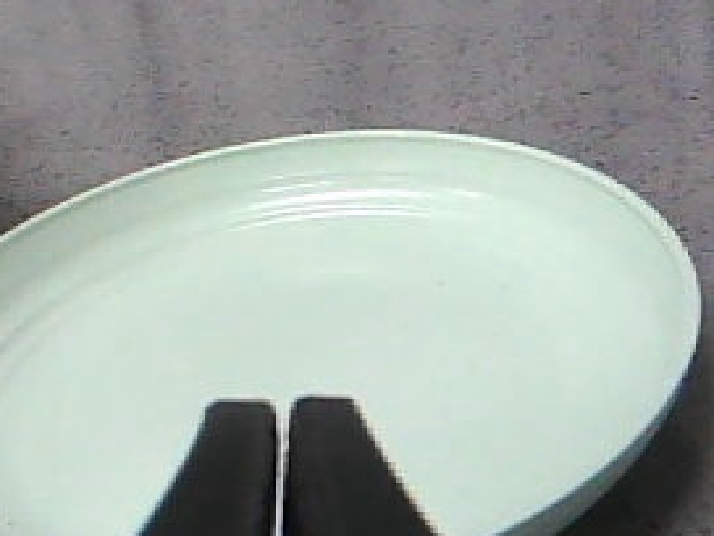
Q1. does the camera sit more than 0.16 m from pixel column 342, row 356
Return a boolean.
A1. true

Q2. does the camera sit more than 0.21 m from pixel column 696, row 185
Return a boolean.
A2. true

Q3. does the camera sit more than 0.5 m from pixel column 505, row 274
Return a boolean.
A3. false

